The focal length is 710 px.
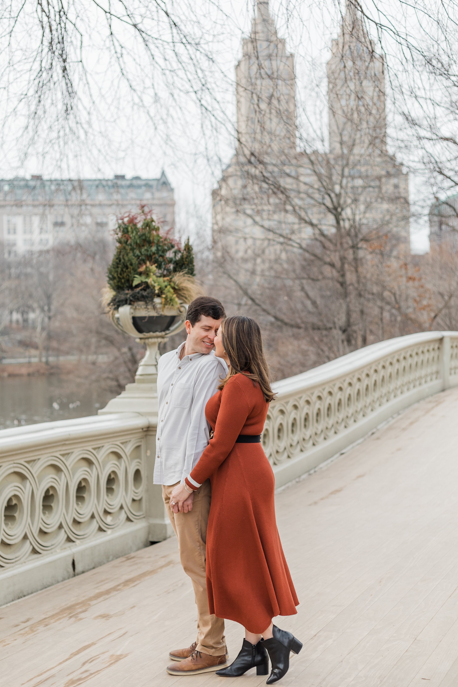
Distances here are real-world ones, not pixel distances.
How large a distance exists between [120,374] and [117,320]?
922 inches

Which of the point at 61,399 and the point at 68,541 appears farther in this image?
the point at 61,399

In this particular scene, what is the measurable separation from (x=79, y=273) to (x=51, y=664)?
3031 cm

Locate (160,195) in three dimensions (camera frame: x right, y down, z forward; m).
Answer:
(-0.84, -1.80, 8.64)

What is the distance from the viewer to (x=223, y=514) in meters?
2.89

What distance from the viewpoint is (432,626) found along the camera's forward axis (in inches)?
141

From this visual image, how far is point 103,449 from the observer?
16.2 feet

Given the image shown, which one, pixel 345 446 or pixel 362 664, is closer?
pixel 362 664

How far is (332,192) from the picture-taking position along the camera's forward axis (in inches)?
724

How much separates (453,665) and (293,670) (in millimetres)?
696

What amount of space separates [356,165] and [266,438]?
12.1 metres

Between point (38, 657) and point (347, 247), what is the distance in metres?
16.1

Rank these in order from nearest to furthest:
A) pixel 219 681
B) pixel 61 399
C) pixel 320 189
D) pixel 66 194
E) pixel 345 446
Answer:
pixel 219 681
pixel 66 194
pixel 345 446
pixel 320 189
pixel 61 399

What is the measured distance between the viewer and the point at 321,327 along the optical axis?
20.2 meters

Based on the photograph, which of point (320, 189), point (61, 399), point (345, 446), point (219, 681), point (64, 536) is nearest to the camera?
point (219, 681)

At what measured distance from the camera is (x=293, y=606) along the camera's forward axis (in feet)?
9.57

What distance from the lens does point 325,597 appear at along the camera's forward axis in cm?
409

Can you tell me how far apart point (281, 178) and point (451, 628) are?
12.5 m

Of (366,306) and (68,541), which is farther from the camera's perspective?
(366,306)

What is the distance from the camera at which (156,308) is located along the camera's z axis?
237 inches

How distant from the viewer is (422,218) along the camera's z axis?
55.7 feet

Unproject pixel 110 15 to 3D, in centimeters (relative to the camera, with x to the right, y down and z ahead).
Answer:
(-80, -221, 480)

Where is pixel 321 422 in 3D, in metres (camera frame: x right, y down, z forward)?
(1.04, 0.90, 8.07)
